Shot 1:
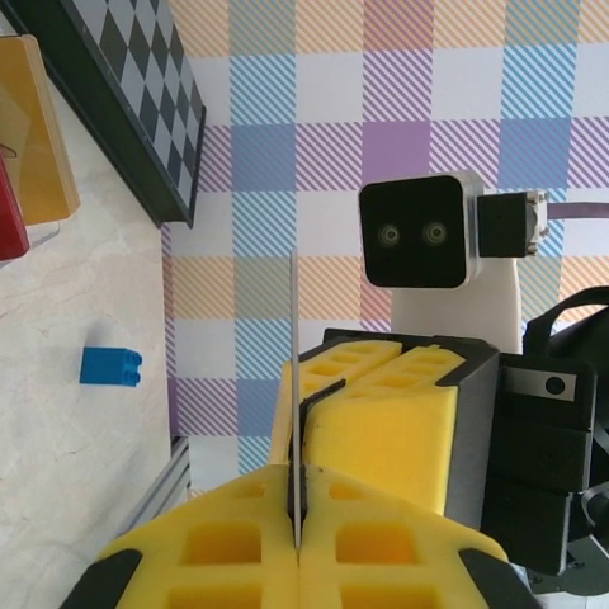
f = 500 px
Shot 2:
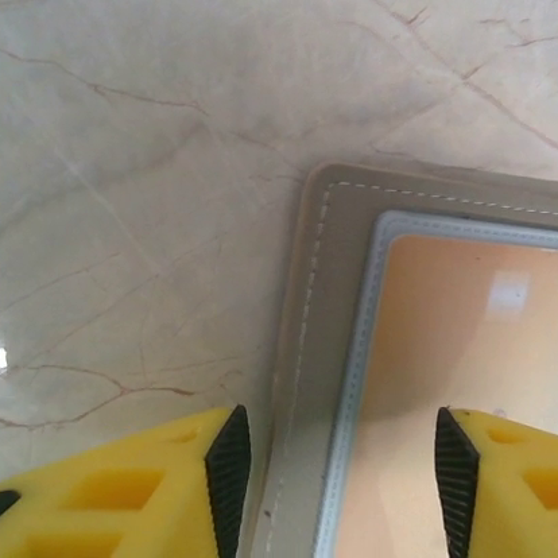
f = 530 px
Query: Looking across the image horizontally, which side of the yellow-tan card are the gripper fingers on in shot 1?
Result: right
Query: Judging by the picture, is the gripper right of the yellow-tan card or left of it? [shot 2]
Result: left
